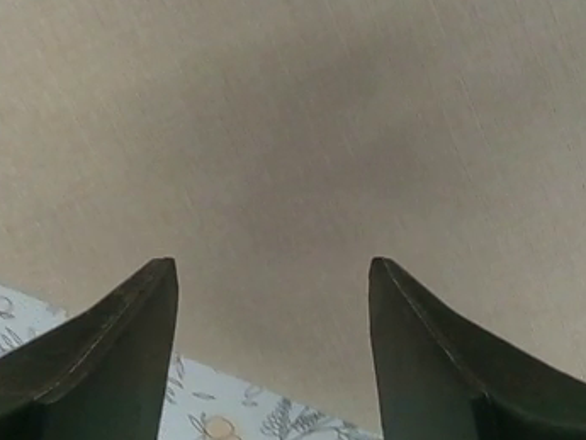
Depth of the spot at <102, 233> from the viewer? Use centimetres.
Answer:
21.0 centimeters.
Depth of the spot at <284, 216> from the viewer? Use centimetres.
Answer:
20.1 centimeters.
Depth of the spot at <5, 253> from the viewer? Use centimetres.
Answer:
21.7 centimeters.
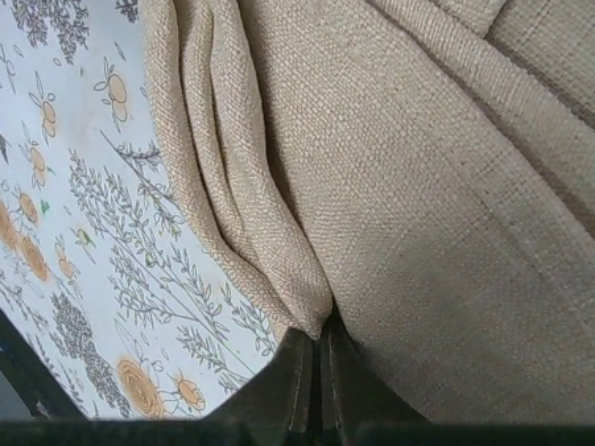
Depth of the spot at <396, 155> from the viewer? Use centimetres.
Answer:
10.2 centimeters.
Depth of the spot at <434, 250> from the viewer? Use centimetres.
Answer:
10.3 centimeters.
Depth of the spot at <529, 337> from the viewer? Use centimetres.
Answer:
9.5 centimeters.
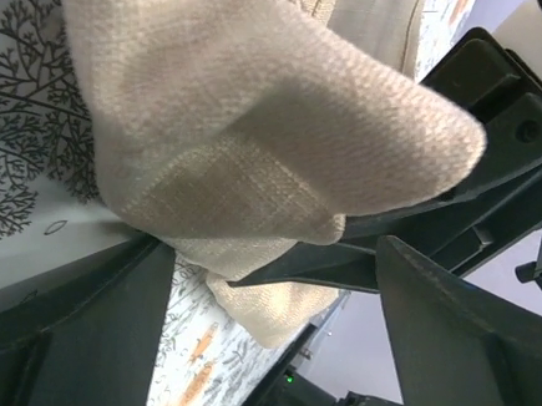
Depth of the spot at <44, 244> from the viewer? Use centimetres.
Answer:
10.7 centimeters.
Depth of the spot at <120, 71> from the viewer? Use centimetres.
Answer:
7.4 centimeters.
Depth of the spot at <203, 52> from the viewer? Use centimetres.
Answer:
7.3 centimeters.
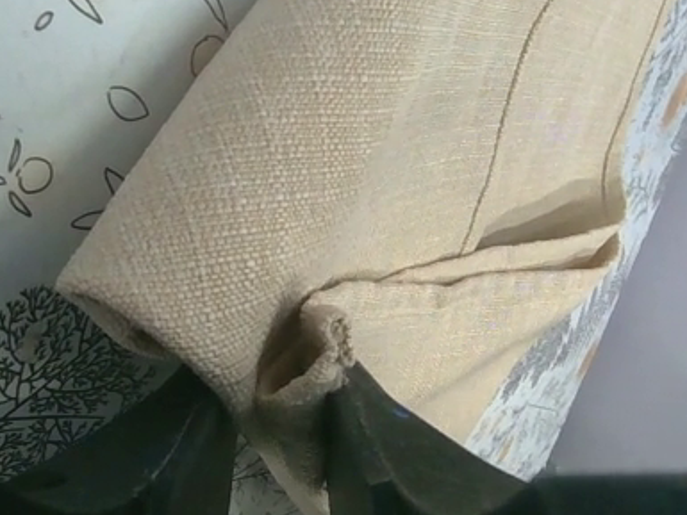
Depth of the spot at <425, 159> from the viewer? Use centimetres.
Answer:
18.7 centimeters.
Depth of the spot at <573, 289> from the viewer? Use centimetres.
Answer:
29.0 centimeters.
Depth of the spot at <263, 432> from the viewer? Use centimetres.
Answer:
13.3 centimeters.
